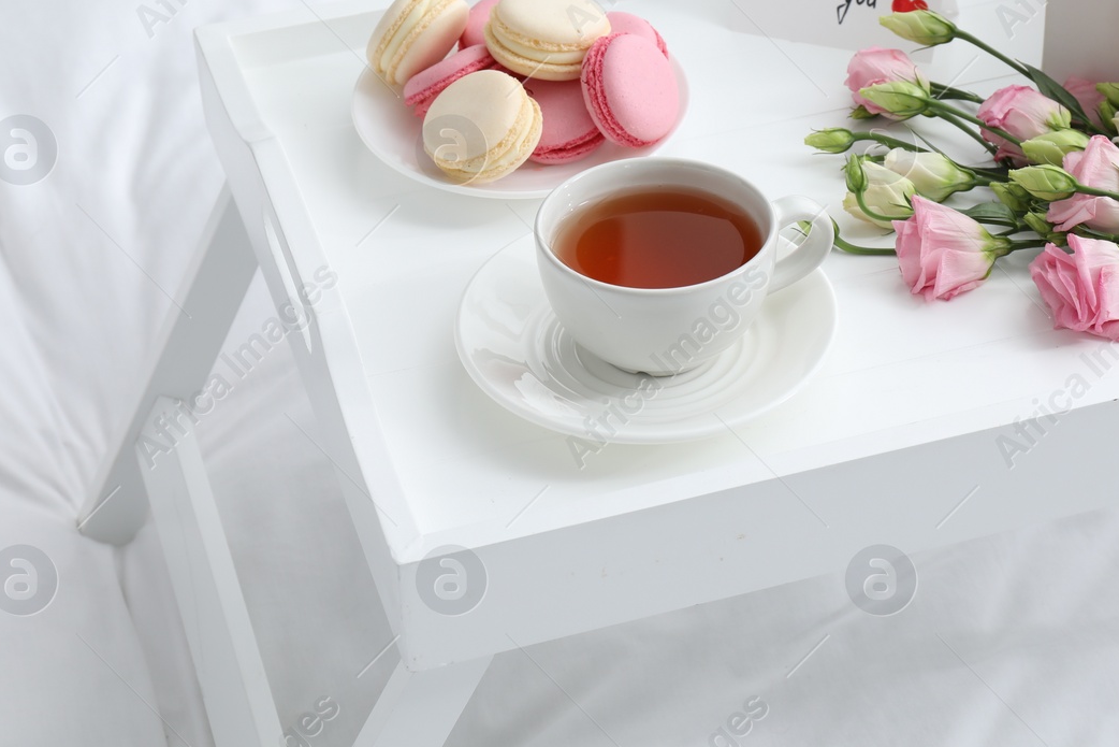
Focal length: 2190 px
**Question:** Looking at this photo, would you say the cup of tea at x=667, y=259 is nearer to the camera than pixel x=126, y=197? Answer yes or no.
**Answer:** Yes

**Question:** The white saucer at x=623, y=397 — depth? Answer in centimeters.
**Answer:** 80.2 cm

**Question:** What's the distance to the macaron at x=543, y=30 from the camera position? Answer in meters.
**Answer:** 0.899 m

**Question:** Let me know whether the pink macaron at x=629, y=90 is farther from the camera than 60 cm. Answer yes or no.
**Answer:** Yes

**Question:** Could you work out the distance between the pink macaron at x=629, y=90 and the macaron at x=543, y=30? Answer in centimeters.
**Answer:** 4.4 cm

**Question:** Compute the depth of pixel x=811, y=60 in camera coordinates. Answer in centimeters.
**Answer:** 98.3 cm

